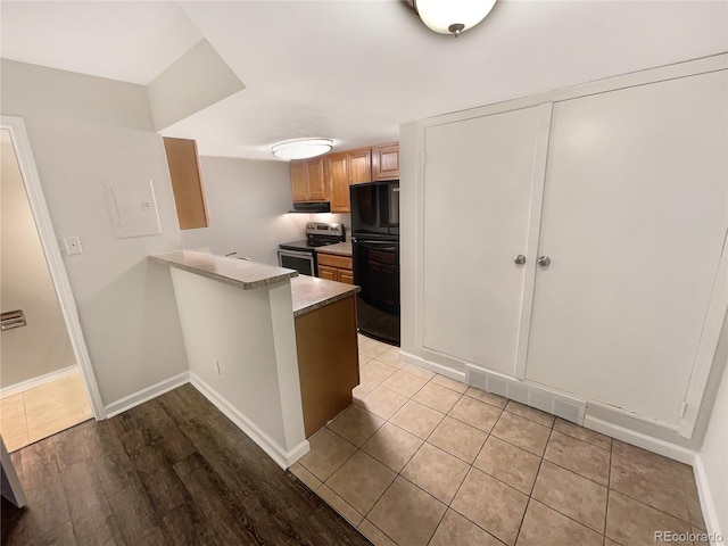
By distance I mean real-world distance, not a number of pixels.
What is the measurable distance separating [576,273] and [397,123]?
1.57m

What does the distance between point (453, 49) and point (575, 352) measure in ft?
5.85

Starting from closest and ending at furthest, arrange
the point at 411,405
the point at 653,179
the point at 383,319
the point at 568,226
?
the point at 653,179 < the point at 568,226 < the point at 411,405 < the point at 383,319

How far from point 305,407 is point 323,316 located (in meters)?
0.56

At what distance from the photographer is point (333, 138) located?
2619 mm

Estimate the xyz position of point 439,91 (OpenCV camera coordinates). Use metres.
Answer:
(0.41, -0.99, 1.60)

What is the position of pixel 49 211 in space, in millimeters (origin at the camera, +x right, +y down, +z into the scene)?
(-1872, -369, 1758)

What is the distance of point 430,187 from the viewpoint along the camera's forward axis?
217 centimetres

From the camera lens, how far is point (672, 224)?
1.42 meters

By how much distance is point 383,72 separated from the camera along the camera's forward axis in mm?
1387

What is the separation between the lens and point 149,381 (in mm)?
2305

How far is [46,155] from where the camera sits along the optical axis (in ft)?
5.66

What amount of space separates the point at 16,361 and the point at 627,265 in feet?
14.5

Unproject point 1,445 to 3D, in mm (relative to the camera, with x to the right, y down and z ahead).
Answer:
(-1757, 836, 1433)

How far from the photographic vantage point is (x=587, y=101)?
59.7 inches

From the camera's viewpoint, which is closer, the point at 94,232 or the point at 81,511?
the point at 81,511

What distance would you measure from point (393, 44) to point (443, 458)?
2.05 m

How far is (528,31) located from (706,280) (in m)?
1.40

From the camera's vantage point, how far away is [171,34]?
4.71 ft

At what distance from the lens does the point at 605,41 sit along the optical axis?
116 cm

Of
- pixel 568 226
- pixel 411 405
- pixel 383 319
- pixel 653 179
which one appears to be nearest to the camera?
pixel 653 179

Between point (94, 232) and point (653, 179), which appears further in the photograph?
point (94, 232)

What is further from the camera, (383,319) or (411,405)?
(383,319)
